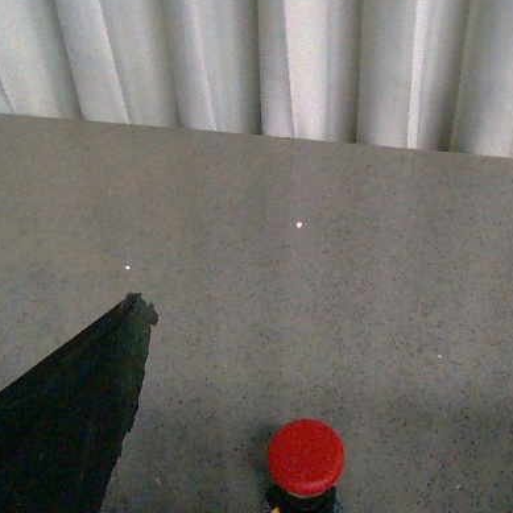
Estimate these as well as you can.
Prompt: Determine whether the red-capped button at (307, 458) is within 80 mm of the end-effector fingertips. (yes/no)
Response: no

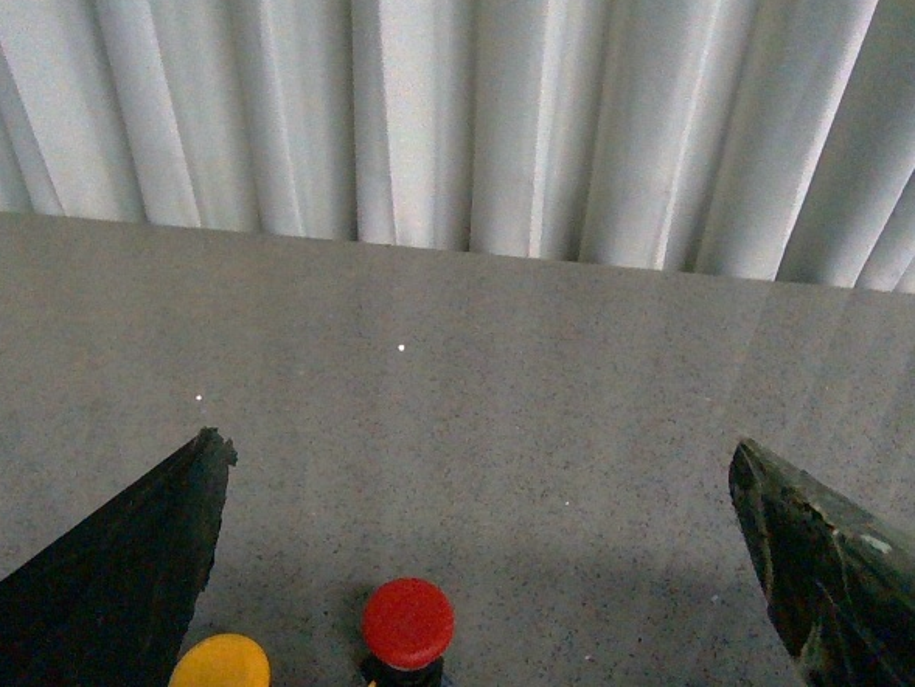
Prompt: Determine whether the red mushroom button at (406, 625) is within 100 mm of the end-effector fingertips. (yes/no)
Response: no

